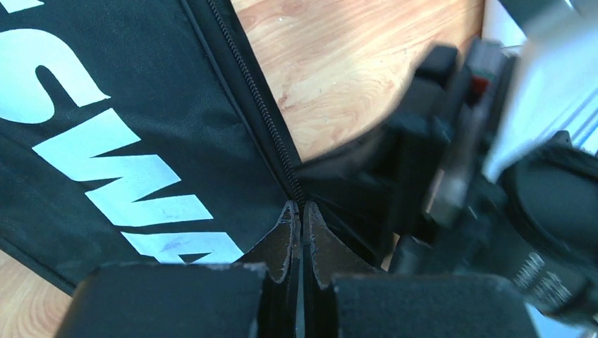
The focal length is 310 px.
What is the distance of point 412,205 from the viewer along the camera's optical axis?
102 millimetres

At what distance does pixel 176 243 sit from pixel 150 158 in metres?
0.05

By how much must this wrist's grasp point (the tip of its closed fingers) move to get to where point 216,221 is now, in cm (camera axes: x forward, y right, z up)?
(3.6, -5.2, -1.3)

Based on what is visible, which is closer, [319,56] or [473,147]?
[473,147]

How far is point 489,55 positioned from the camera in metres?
0.10

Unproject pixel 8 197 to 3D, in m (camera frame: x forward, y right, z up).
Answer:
(0.145, -0.142, -0.012)

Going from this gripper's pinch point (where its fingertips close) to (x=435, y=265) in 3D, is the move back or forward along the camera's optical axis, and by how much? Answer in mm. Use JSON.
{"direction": "back", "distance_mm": 43}

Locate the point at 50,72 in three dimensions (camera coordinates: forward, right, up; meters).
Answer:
(0.139, -0.117, 0.046)

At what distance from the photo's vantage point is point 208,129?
0.17 m

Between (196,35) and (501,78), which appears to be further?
(196,35)

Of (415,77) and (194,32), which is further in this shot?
(194,32)

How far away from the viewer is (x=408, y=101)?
8.9 cm

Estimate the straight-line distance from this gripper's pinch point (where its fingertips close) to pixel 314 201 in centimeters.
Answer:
0.8

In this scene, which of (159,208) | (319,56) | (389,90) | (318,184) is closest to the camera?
(318,184)

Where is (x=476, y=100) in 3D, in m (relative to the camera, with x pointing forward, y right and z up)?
(0.096, 0.054, 0.023)

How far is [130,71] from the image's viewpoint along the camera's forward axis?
0.15 m

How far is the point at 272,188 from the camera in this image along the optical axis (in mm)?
183

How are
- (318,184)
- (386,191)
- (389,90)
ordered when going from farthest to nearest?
(389,90)
(318,184)
(386,191)

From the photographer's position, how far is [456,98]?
3.48 inches

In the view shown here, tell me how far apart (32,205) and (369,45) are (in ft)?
0.83

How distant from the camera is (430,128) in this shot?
82 mm

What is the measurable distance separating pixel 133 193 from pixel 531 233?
0.585ft

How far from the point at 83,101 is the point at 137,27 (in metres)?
0.04

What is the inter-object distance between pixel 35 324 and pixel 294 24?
246mm

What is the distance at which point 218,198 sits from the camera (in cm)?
18.2

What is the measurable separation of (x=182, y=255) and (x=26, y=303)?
82 millimetres

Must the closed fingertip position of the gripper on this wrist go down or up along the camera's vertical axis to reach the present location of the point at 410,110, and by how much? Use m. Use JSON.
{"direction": "up", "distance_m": 0.035}
